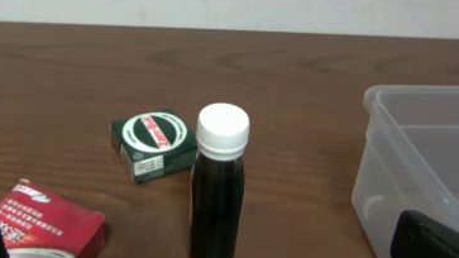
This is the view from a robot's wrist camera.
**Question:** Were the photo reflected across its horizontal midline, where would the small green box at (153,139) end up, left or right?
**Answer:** left

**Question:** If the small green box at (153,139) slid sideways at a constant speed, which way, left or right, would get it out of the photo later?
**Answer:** right

